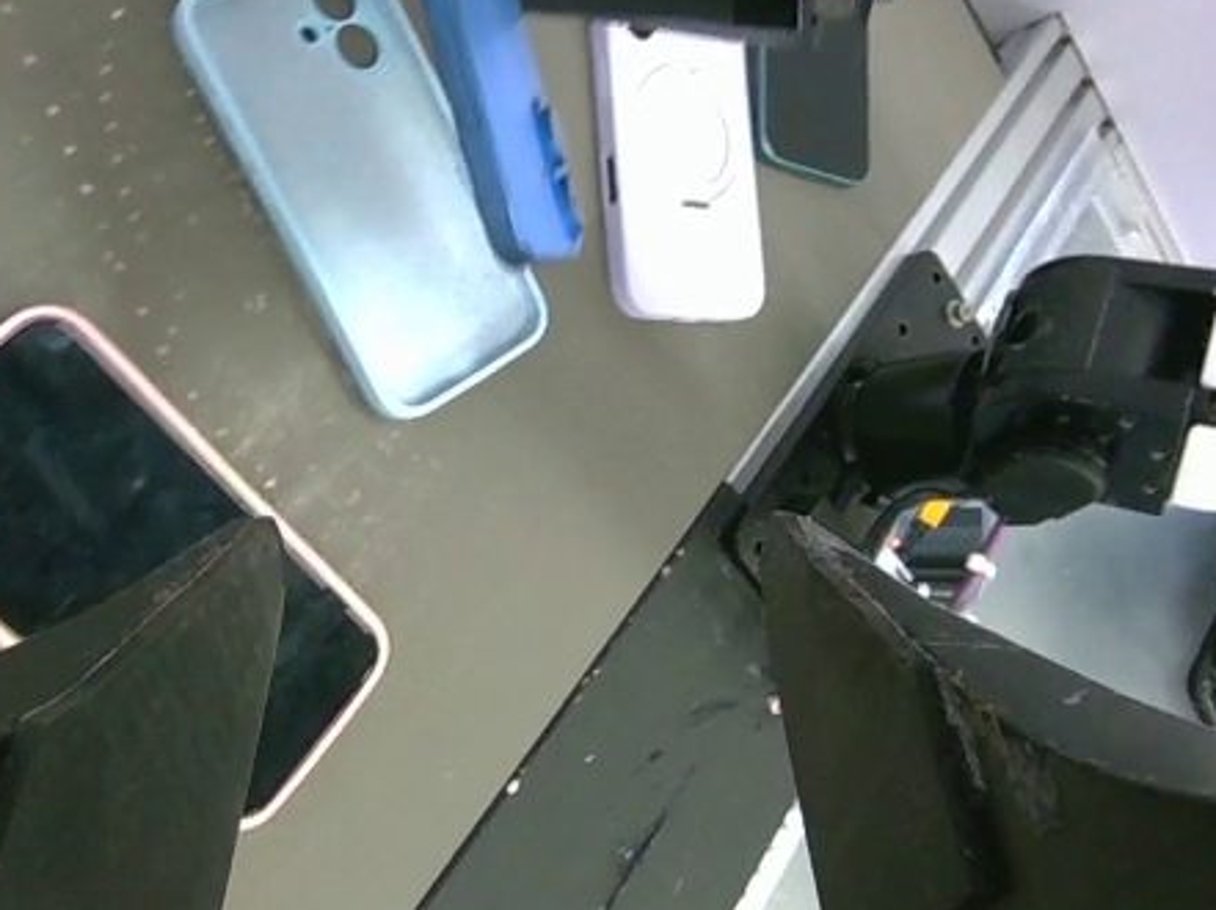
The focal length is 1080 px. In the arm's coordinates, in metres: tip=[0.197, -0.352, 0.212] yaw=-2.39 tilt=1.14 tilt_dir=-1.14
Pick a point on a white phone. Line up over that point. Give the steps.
White phone: at (671, 89)
Going straight down, the gripper lands at: (142, 572)
Offset right in the image ≈ 0.193 m
Offset up in the image ≈ 0.193 m
Image right, in the arm's axes = (cos(yaw), sin(yaw)) = (cos(-2.39), sin(-2.39)) = (-0.731, -0.683)
Image up, in the arm's axes = (-sin(yaw), cos(yaw)) = (0.683, -0.731)
Move = offset right * image right + offset up * image up = 0.193 * (-0.731, -0.683) + 0.193 * (0.683, -0.731) = (-0.009, -0.273) m
Target = tip + move = (0.197, -0.352) + (-0.009, -0.273) = (0.188, -0.625) m
Length of the move = sqrt((-0.009)^2 + (-0.273)^2) = 0.273 m
Lined up already (within 0.02 m)? 0.273 >= 0.02, so no
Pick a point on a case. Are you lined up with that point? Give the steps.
Case: at (346, 144)
Going straight down, the gripper lands at: (142, 572)
Offset right in the image ≈ 0.056 m
Offset up in the image ≈ 0.141 m
Image right, in the arm's axes = (cos(yaw), sin(yaw)) = (cos(-2.39), sin(-2.39)) = (-0.731, -0.683)
Image up, in the arm's axes = (-sin(yaw), cos(yaw)) = (0.683, -0.731)
Move = offset right * image right + offset up * image up = 0.056 * (-0.731, -0.683) + 0.141 * (0.683, -0.731) = (0.055, -0.141) m
Target = tip + move = (0.197, -0.352) + (0.055, -0.141) = (0.252, -0.493) m
Length of the move = sqrt(0.055^2 + (-0.141)^2) = 0.151 m
Lined up (within 0.02 m)? 0.151 >= 0.02, so no
